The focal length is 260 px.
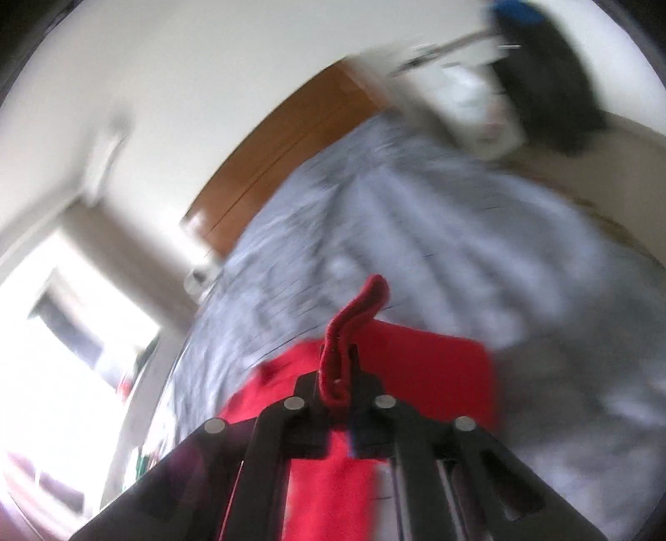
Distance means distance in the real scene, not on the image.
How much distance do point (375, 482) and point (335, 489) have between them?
51 mm

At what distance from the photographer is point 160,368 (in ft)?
6.060

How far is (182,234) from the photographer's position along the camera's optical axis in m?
1.920

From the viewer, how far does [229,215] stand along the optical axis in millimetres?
1692

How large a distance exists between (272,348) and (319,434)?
0.459 meters

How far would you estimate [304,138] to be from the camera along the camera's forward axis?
1.387 m

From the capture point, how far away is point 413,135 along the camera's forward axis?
1042 mm

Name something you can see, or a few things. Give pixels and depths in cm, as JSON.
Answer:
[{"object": "bed", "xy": [416, 233], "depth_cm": 44.1}]

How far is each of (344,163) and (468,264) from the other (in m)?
1.053

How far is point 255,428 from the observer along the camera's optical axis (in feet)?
0.221

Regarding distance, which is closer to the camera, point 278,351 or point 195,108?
point 278,351

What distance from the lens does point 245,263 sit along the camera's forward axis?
1.340 m

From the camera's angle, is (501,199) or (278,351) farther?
(278,351)

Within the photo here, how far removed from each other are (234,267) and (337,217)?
0.889 metres

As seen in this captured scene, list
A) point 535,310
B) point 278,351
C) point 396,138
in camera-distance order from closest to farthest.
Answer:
point 535,310, point 278,351, point 396,138

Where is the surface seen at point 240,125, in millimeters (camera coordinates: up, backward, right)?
(1078, -1389, -639)

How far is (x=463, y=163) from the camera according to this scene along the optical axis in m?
0.513

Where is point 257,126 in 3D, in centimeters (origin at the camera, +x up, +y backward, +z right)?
(102.7, -136.6, -51.0)
